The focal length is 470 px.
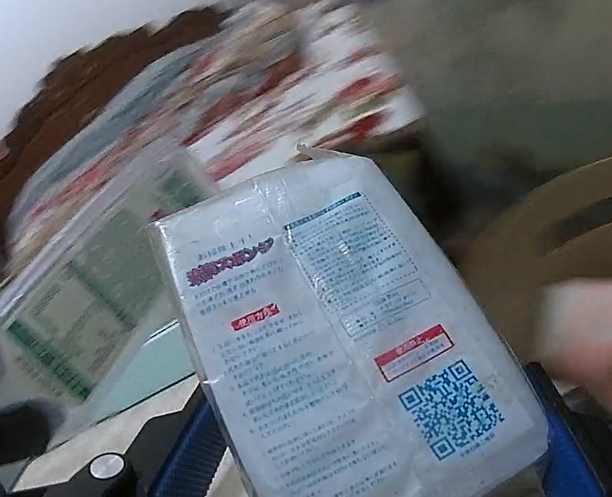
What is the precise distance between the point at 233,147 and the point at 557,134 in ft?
2.776

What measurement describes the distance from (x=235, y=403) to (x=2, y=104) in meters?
2.553

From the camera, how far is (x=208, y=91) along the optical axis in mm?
1483

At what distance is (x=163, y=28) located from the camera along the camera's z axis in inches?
86.30

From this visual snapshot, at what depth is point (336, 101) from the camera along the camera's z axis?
886 millimetres

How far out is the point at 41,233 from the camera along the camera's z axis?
137.2cm

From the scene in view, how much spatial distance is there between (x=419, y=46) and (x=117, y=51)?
2.175 m

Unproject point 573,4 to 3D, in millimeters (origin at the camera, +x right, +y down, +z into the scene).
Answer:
(163, -158, 237)

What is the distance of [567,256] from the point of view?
0.281 meters

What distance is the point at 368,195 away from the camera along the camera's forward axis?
0.365 feet

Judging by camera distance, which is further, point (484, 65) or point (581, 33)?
point (484, 65)

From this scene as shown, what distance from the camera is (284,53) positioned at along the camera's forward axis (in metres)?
1.429

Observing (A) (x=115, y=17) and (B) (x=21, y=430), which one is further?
(A) (x=115, y=17)

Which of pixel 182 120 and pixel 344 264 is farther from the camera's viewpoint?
pixel 182 120

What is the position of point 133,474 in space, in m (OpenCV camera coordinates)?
(-0.032, 0.039, 0.073)

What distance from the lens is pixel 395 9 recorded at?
1.323 feet

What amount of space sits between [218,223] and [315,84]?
111.0 centimetres
